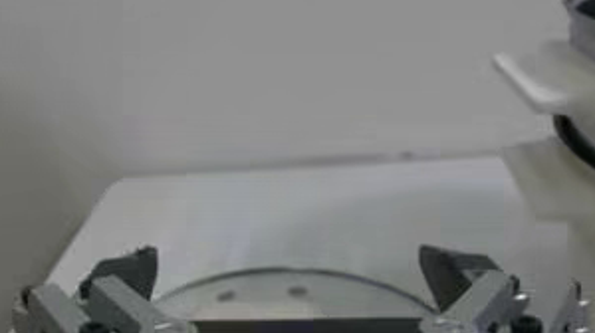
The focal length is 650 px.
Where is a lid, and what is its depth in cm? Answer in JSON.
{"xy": [256, 292], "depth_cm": 49.0}
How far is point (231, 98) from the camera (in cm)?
70.6
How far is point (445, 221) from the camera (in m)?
0.573
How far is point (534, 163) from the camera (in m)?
0.365
